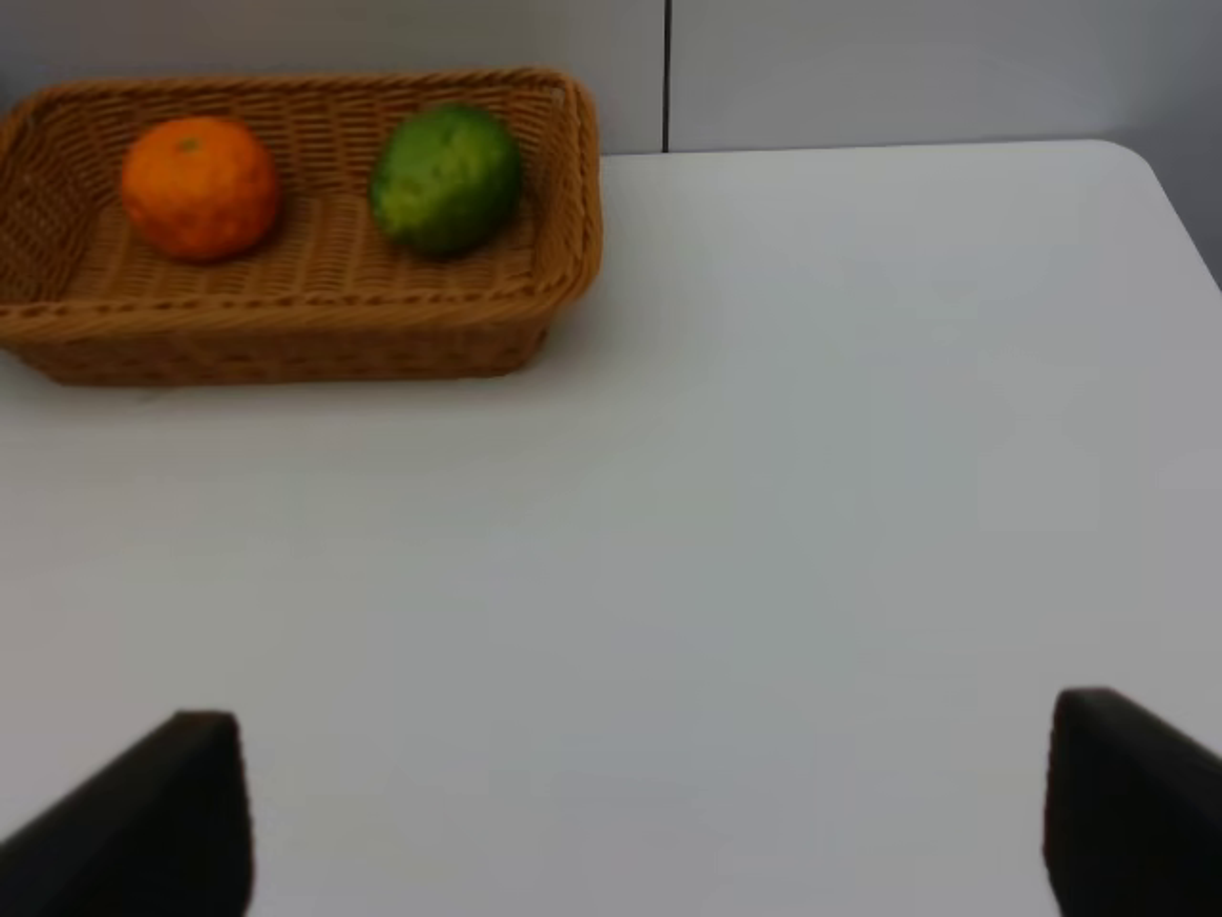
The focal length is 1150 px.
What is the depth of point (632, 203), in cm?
65.8
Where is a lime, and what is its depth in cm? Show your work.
Position in the image: (447, 172)
Endpoints: (418, 249), (477, 110)
Apparent size = sqrt((477 - 418)**2 + (249 - 110)**2) = 151 px
Physical size ~ 7.7 cm
Distance from the camera = focal length * physical size / apparent size = 1150 * 7.7 / 151 = 58.6 cm
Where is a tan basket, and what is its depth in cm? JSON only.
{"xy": [329, 304], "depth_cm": 49.1}
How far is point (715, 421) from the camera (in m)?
0.532
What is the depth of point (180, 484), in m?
0.508
